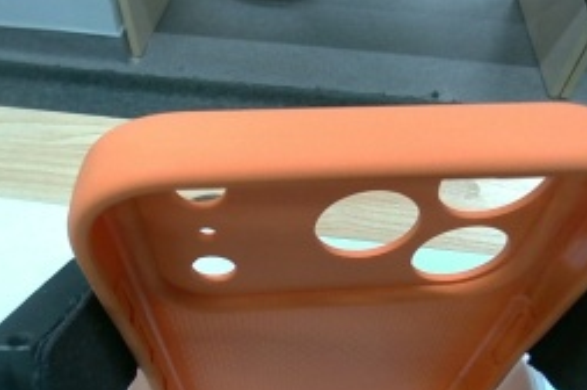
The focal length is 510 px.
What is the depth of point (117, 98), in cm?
131.9
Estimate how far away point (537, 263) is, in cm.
7.8
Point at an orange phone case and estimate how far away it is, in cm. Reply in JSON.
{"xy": [346, 307], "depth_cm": 8.4}
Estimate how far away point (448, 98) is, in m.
1.35
